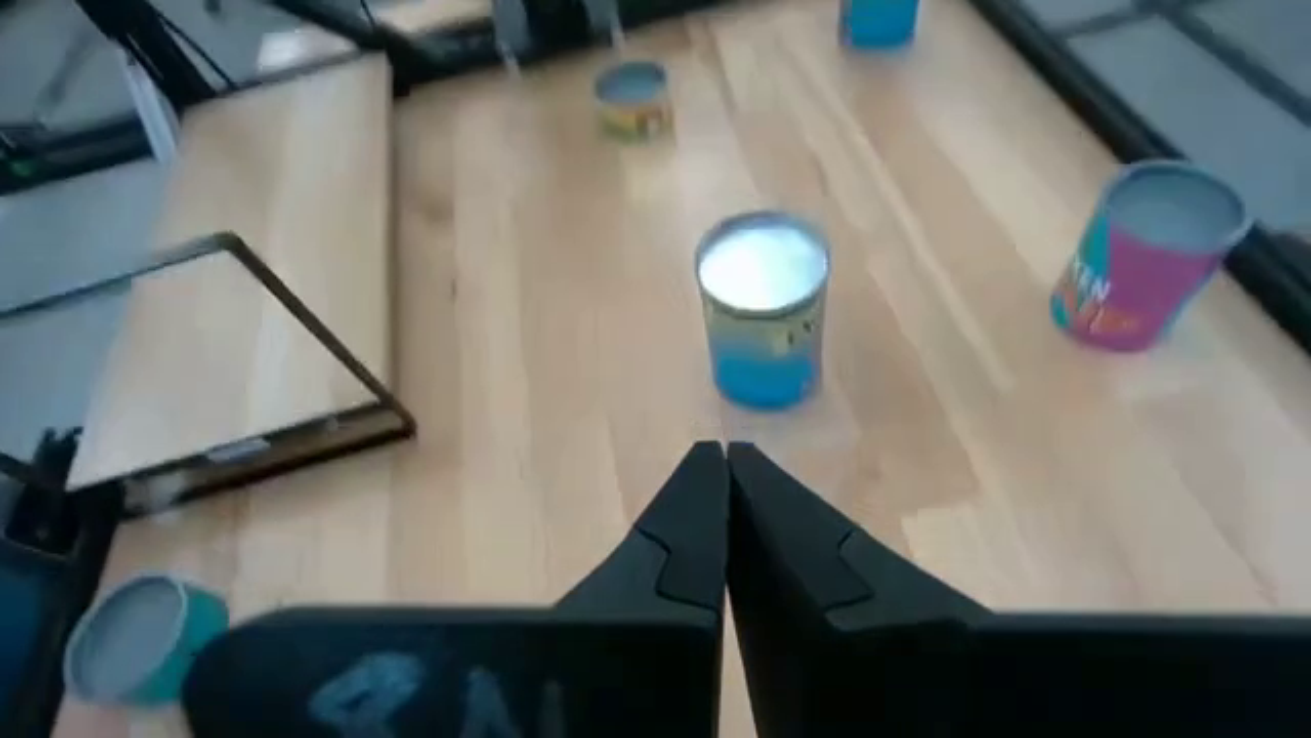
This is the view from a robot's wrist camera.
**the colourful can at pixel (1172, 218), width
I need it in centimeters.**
6.4 cm

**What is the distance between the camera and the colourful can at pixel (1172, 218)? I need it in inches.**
12.8 in

